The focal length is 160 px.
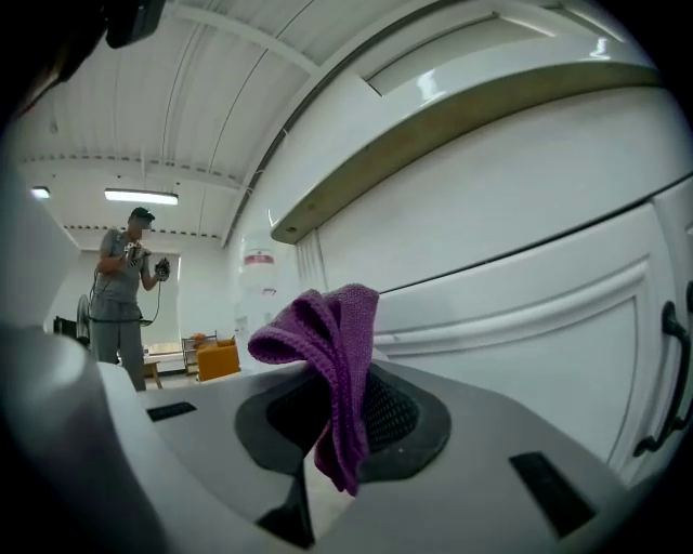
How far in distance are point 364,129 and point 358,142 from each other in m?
0.013

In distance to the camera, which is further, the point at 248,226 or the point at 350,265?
the point at 248,226

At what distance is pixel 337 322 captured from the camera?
8.2 centimetres

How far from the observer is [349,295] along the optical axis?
8.6 cm

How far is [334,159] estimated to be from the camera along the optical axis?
0.114 meters

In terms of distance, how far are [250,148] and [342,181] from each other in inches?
98.27

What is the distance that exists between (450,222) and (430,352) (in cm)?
8.9

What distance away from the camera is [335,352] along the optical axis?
0.079m

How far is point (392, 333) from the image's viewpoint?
11.9 cm

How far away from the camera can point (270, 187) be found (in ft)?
5.244

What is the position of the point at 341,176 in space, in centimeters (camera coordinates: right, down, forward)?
(-0.6, -8.2, 12.0)

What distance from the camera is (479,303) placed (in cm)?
8.3

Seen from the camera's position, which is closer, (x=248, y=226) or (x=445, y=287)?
(x=445, y=287)

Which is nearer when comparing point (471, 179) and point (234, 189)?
point (471, 179)

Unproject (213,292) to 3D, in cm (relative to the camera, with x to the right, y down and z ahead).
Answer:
(-274.0, 29.8, 277.0)

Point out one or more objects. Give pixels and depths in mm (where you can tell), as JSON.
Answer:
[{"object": "person", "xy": [119, 292]}, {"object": "panelled door", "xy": [520, 314]}, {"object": "cloth", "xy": [332, 351], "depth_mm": 79}]

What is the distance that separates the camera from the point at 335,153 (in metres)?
0.114

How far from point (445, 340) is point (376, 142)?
5.60 inches
